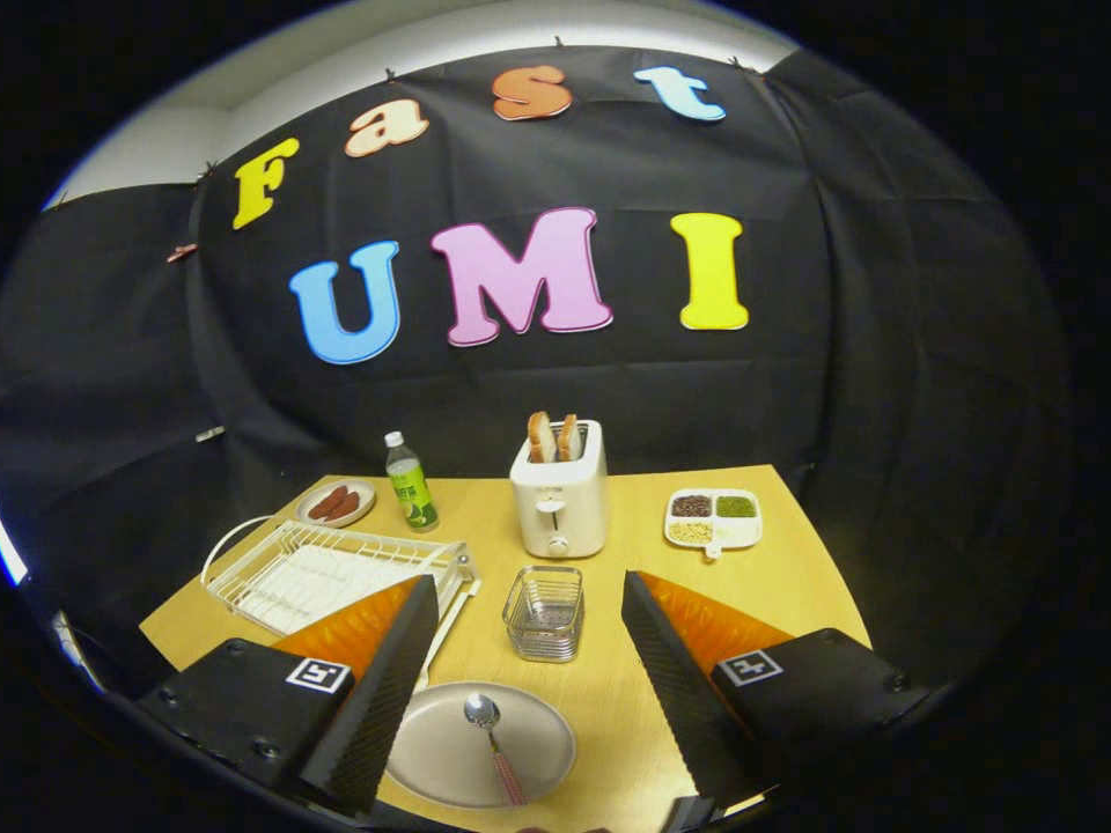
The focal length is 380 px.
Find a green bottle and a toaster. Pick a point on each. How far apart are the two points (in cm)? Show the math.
Green bottle: at (406, 472), depth: about 61.3 cm
Toaster: at (554, 487), depth: about 48.3 cm
Gap across the image: about 24.1 cm
Depth gap = 61.3 - 48.3 = 13.0 cm
Total distance = sqrt(gap across the image^2 + depth gap^2) = sqrt(24.1^2 + 13.0^2) = 27.4 cm
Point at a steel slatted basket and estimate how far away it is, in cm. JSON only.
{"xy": [545, 603], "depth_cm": 41.5}
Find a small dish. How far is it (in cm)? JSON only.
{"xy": [360, 487], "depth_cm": 80.9}
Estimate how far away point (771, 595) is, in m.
0.372
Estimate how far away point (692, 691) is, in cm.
6.8
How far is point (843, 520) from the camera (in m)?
0.729
